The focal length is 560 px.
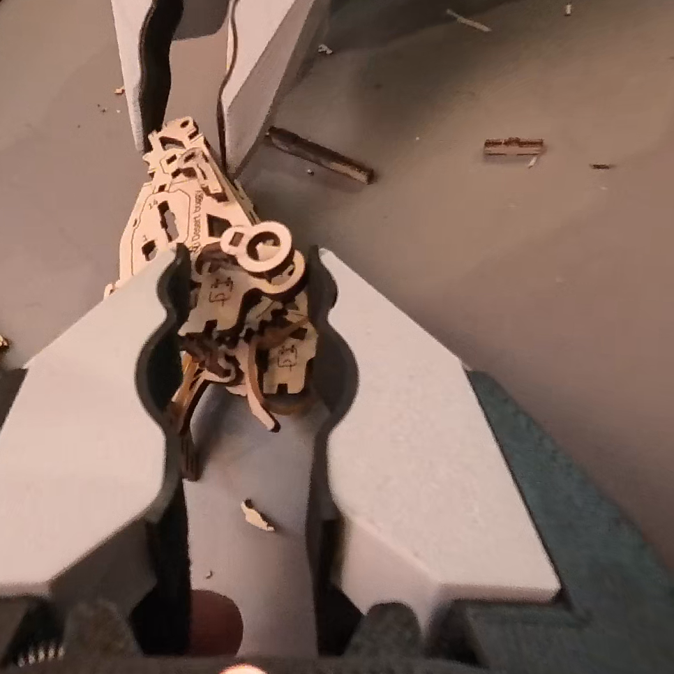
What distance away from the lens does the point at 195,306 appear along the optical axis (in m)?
0.14

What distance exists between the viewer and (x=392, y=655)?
0.06m

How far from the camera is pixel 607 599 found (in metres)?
0.07

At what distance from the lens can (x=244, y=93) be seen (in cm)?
16.7

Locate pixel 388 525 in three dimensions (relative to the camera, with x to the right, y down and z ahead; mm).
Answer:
(5, 23, 72)

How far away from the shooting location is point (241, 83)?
0.17 metres

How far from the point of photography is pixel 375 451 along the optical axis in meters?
0.08

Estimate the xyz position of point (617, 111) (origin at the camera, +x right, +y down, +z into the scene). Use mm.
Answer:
(93, -78, 208)

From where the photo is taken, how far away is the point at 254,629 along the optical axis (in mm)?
160

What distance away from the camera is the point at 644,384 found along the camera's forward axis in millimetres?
173

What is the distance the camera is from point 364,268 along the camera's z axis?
198mm

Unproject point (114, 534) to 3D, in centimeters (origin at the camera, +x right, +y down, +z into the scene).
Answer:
(-2.7, 2.4, 6.5)
